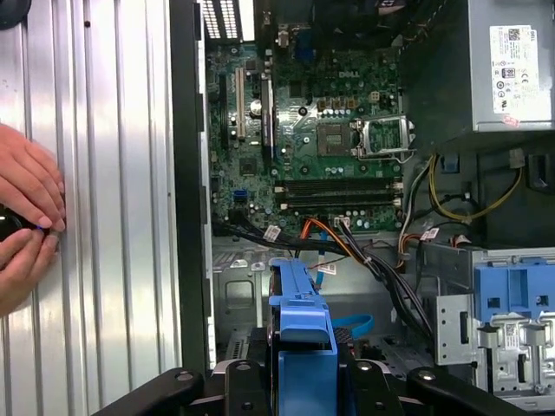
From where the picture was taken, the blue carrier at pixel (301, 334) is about 12.5cm away.
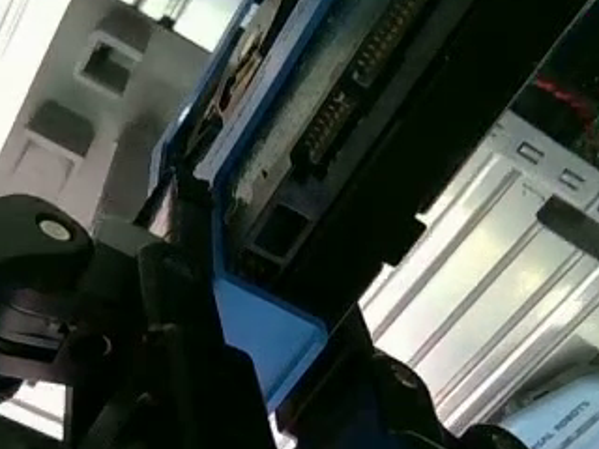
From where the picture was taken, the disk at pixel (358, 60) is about 12.2cm away.
